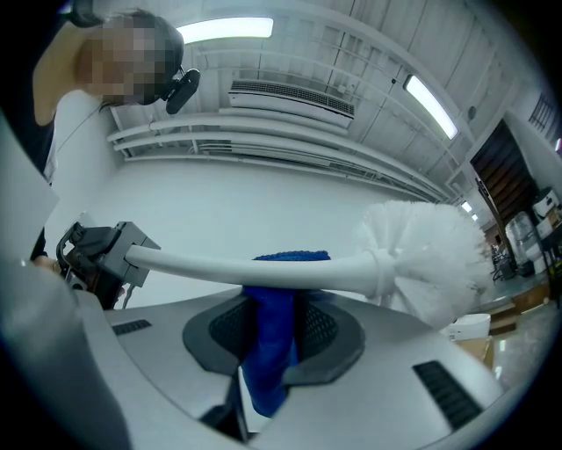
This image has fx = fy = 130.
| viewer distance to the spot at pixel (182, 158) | 4.7 feet |
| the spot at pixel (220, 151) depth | 4.8 feet |
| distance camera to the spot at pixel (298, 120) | 3.8 feet |
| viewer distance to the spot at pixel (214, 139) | 4.0 feet |
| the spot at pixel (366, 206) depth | 4.9 feet |
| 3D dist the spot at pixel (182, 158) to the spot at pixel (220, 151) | 1.9 feet |
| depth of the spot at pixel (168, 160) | 4.6 feet |
